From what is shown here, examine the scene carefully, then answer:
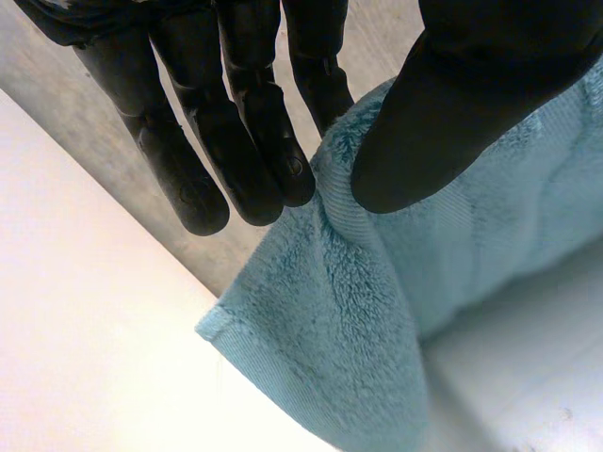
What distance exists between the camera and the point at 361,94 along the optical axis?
0.714m

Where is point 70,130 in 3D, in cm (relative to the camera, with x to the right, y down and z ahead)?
(-40.8, -17.4, 64.5)

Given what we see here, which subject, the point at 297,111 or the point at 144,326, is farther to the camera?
the point at 297,111

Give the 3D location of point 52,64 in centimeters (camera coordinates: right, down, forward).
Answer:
(-41.6, -27.4, 61.0)

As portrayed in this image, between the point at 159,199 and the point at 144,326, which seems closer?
the point at 144,326

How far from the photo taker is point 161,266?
0.679m

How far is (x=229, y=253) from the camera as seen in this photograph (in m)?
0.763

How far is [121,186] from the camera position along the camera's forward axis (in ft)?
2.255

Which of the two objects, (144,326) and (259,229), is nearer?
(144,326)

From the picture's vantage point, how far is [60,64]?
61.2 centimetres

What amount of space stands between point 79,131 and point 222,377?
49.1 cm

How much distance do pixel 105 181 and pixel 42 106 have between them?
154mm

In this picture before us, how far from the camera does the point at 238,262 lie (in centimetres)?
77.4

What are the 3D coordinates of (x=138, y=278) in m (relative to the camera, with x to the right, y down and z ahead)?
(-0.268, 0.080, 0.600)

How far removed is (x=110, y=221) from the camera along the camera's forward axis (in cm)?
63.1

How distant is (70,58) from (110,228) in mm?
291

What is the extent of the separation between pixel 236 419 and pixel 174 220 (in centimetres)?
38.9

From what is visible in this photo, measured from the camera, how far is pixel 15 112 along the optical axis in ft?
1.966

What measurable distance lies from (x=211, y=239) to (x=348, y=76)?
1.361ft

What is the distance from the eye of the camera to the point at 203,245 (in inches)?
29.47

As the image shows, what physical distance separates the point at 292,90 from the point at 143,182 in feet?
1.074
